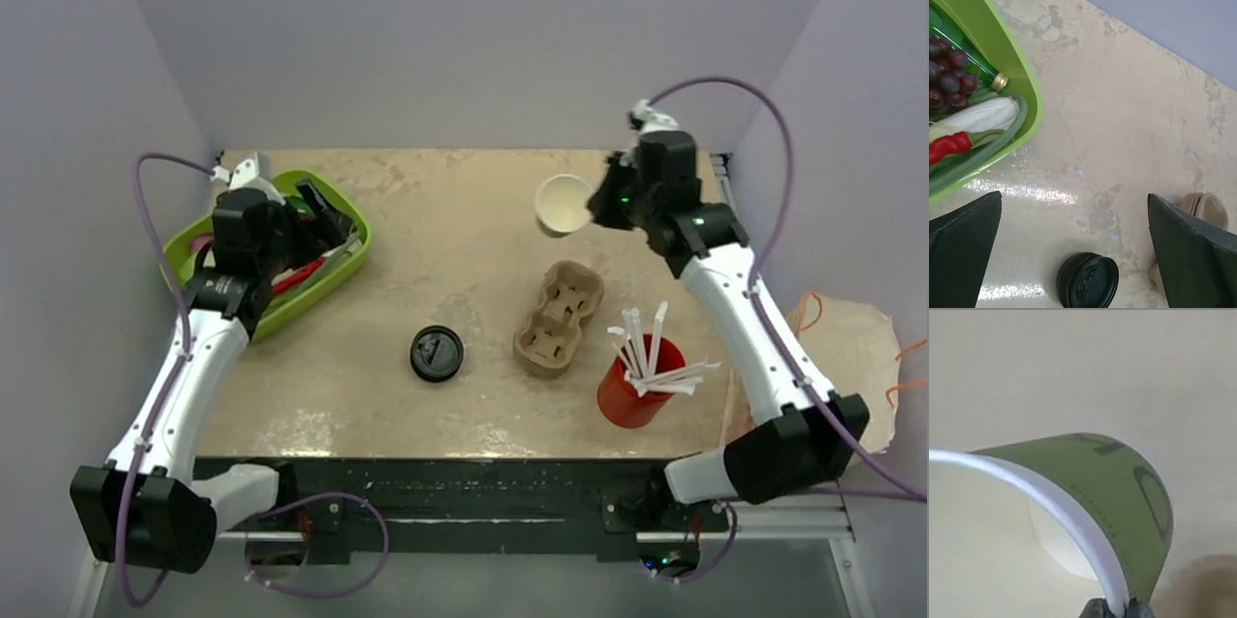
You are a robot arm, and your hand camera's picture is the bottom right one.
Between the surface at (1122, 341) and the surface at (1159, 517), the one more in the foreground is the surface at (1159, 517).
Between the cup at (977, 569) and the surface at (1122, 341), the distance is 307 mm.
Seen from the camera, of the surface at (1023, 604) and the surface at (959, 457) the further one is the surface at (1023, 604).
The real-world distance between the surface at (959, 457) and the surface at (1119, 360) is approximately 343 mm.
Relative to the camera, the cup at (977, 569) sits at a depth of 193 mm.
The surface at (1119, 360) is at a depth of 464 mm.
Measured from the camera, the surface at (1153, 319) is 462 mm away.
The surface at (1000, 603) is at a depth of 195 mm.
